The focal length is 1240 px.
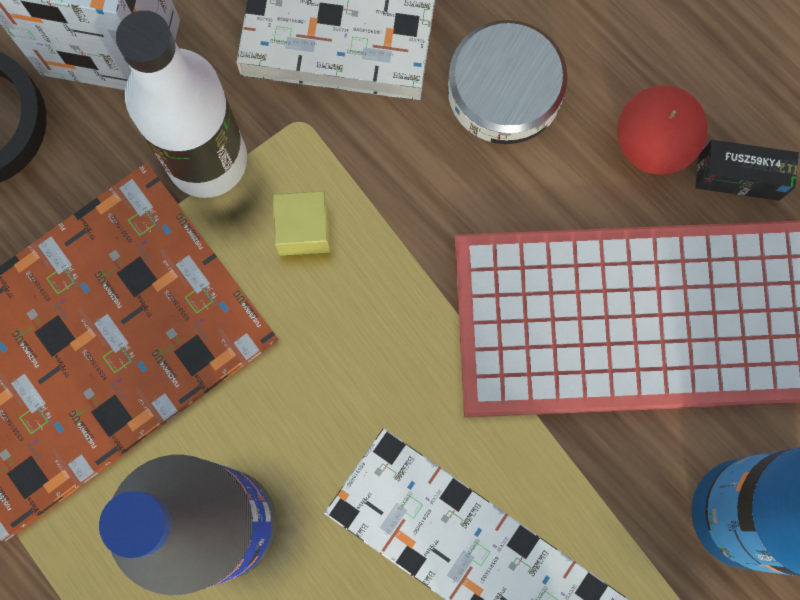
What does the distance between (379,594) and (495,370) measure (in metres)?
0.174

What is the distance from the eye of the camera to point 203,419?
872mm

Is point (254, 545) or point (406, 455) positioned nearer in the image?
point (254, 545)

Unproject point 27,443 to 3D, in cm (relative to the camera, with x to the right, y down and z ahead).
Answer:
(-25.8, 9.9, 85.6)

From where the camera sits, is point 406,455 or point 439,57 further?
point 439,57

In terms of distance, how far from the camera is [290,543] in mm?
857

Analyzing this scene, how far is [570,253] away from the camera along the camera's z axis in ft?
2.878

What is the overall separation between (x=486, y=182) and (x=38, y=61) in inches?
13.15

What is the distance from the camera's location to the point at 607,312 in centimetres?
87.3

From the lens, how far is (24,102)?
88.9 cm

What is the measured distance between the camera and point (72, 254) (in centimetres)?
88.0

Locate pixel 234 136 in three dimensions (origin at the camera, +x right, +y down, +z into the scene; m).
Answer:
(-0.112, -0.111, 0.838)

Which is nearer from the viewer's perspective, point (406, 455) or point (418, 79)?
point (406, 455)

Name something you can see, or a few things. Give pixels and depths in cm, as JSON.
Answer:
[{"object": "bottle", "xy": [180, 108], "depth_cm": 74.2}]

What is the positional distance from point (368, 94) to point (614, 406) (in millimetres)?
290

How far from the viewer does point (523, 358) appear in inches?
34.01

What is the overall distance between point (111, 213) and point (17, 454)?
181mm

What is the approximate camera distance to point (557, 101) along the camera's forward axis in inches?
34.66
